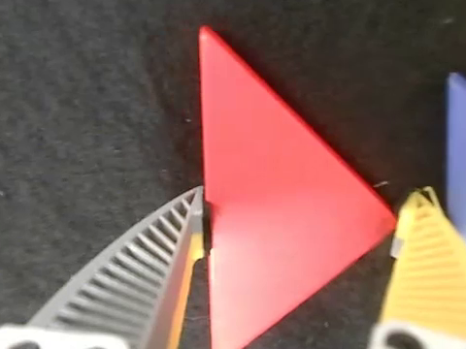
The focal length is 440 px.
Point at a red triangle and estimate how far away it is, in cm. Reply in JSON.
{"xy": [296, 216], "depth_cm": 11.5}
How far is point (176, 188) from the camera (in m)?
0.114
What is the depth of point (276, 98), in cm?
10.4
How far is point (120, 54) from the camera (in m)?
0.100
